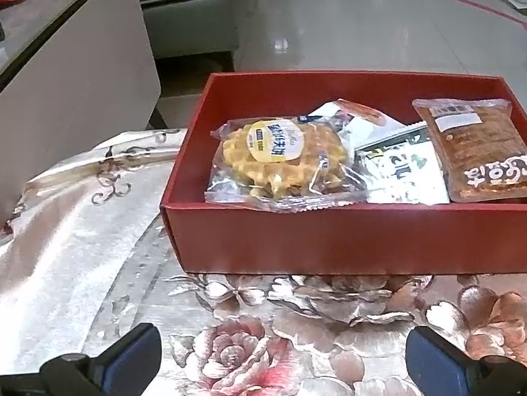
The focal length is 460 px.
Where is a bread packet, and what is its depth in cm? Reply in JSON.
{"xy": [270, 163], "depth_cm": 27.5}
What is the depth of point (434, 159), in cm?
31.1
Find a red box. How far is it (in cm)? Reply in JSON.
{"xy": [498, 235], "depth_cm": 28.8}
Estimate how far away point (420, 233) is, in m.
0.29
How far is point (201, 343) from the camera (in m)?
0.30
